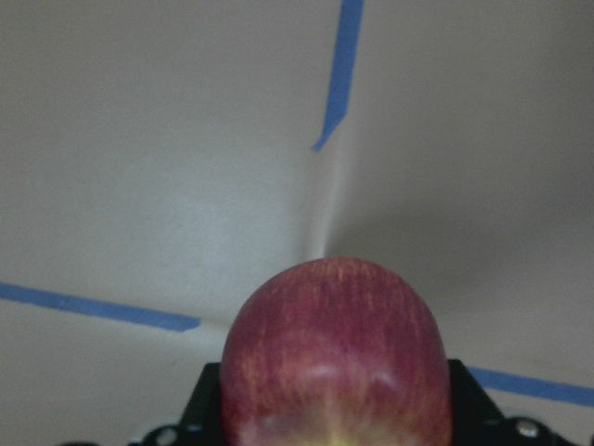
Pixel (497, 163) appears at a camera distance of 7.5 inches.
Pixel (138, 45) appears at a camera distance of 8.1 inches.
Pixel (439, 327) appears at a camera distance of 8.2 inches.
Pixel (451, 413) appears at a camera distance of 5.2 inches.
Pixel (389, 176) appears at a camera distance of 7.8 inches.
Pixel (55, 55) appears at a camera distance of 8.4 inches.
